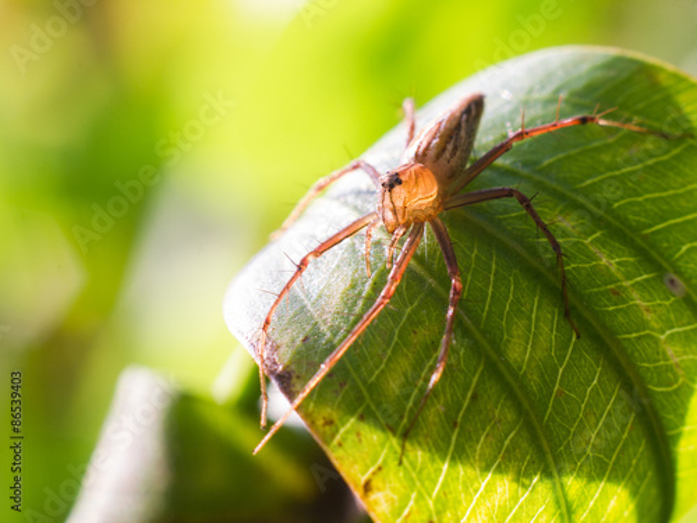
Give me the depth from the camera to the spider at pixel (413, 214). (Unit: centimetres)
5.3 cm
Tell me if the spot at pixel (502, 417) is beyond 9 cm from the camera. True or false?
False
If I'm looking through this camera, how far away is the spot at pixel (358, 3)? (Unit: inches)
2.8 in
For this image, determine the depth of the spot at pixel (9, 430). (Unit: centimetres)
7.0 cm
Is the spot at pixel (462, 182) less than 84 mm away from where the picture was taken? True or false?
True
